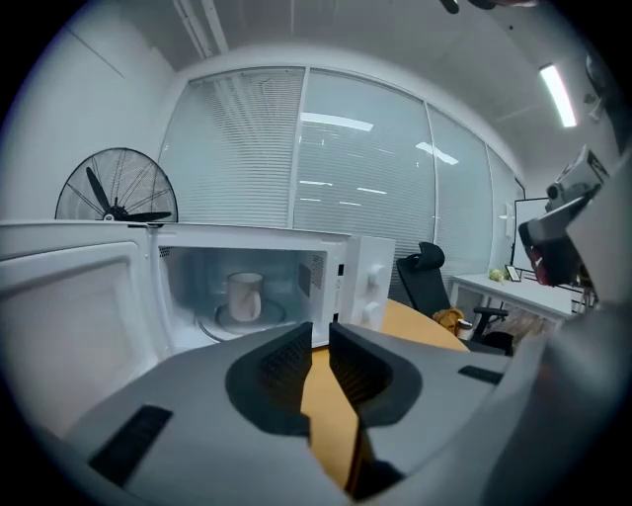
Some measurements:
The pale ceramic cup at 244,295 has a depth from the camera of 28.2 cm.
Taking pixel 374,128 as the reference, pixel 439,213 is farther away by 13.0 cm.
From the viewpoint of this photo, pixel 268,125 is 78.5 cm away.
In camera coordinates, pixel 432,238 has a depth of 100.6 cm.
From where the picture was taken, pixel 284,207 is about 86.5 cm away.
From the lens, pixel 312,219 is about 88.6 cm away.
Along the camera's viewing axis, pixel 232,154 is 78.3 cm out.
